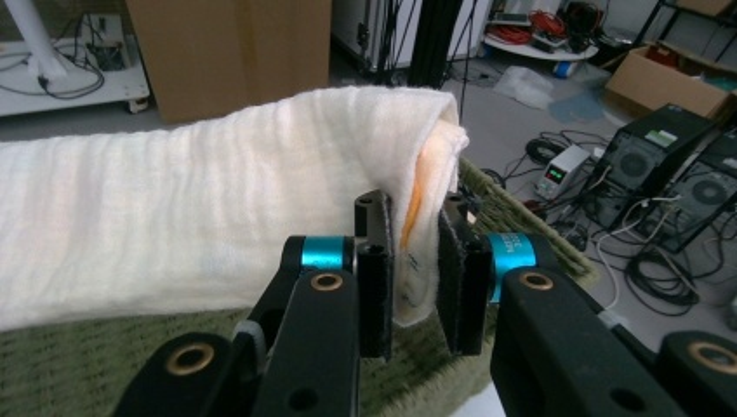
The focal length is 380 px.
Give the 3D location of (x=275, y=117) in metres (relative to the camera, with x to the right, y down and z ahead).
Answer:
(-0.040, -0.039, 0.163)

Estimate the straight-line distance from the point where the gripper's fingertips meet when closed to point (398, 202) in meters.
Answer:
0.008

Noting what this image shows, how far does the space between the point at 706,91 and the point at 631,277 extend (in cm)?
118.0

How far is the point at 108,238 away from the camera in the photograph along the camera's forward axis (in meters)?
0.152

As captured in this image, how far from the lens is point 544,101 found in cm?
214.5

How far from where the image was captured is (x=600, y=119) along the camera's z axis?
207.9 centimetres

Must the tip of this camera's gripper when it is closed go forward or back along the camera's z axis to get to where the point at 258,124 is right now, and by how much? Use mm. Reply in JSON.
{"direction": "forward", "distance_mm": 51}

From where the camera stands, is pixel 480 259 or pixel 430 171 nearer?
pixel 480 259

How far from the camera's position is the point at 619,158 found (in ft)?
4.200

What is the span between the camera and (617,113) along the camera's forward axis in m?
2.142

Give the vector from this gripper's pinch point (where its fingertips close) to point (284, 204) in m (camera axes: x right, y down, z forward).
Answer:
(-0.043, -0.008, 0.040)

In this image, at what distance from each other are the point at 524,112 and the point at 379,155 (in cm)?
215.6

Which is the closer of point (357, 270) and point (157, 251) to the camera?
point (357, 270)

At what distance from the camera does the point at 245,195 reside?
0.156m

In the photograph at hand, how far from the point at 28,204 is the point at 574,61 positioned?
2.840 metres

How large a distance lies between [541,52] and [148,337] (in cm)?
261.8

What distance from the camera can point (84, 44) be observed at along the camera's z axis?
1.684 metres

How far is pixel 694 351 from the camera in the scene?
53mm

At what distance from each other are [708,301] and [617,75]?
1370 mm

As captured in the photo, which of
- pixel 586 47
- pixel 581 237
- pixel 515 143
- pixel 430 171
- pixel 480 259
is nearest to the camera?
pixel 480 259

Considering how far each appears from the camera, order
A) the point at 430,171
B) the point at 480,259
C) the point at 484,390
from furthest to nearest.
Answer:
the point at 484,390 > the point at 430,171 > the point at 480,259

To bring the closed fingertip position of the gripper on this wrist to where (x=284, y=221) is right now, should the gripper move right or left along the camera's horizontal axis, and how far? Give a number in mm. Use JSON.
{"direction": "left", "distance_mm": 42}

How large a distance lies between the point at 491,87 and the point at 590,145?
2.130 feet

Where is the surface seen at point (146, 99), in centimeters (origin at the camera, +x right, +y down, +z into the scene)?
(-97.3, -47.6, 165.2)

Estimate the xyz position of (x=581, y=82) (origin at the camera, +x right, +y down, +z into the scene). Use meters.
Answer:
(1.362, -0.802, 2.398)

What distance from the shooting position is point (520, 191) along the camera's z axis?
61.68 inches

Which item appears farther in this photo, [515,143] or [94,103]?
[515,143]
